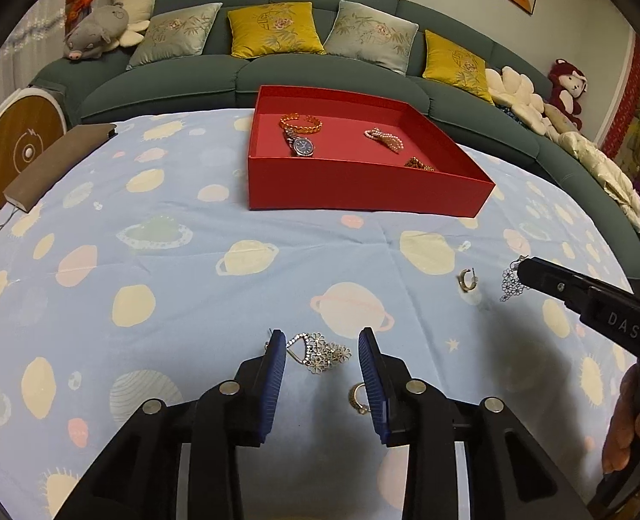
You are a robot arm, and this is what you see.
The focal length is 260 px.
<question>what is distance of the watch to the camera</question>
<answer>10.7 inches from the camera.</answer>
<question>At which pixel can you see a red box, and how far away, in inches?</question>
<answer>364,195, 8.5 inches</answer>
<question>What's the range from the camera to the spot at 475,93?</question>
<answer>38.7 inches, roughly.</answer>
